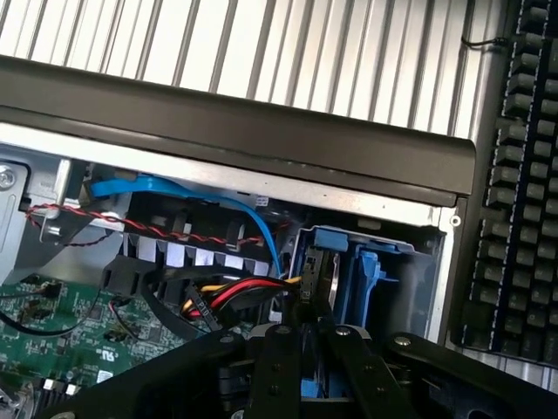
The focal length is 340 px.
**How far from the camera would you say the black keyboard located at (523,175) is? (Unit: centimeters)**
roughly 30.0 cm

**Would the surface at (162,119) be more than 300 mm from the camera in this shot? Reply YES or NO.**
NO

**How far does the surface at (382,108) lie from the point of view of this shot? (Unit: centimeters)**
roughly 34.4 cm

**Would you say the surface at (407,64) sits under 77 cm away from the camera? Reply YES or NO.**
YES

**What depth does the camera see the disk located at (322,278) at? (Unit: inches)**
roughly 7.0 in

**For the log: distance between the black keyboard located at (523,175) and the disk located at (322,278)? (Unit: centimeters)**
roughly 23.9 cm

